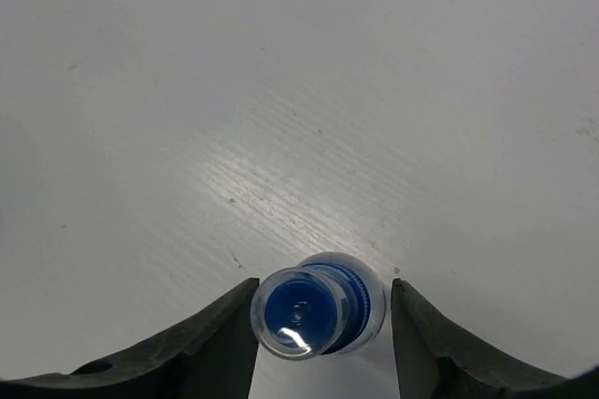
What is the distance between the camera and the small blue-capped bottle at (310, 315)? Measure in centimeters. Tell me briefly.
7.9 cm from the camera.
